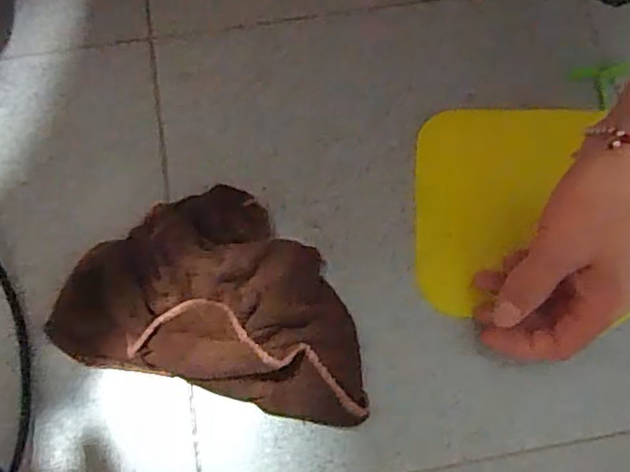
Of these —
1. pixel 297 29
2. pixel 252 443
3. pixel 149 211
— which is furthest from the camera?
pixel 297 29

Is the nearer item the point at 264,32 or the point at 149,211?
the point at 149,211

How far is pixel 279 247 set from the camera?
0.360 meters

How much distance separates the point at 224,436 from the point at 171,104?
212 millimetres

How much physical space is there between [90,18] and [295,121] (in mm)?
164

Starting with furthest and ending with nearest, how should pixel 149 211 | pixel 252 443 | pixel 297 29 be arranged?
pixel 297 29, pixel 149 211, pixel 252 443

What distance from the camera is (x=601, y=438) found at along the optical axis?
0.349 meters

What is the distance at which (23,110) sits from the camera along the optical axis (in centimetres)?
40.8

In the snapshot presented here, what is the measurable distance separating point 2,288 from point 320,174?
0.203m

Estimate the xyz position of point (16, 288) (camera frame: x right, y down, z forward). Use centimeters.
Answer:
(-17.5, 3.1, 36.9)

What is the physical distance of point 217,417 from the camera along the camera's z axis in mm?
351

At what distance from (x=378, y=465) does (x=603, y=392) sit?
135 mm

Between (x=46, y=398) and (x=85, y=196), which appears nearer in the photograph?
(x=46, y=398)

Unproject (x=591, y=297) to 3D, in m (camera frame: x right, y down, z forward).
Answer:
(0.135, 0.030, 0.309)

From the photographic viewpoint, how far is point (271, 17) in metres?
0.435

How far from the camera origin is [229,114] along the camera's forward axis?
412mm

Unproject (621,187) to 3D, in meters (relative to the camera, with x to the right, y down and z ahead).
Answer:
(0.134, -0.022, 0.276)

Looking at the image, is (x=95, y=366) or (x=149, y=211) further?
(x=149, y=211)

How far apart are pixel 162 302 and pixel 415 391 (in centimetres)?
14.8

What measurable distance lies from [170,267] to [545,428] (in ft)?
0.745

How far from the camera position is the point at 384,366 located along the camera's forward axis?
1.168ft

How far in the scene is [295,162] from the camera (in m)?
0.401

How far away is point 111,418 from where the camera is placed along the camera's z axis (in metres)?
0.349
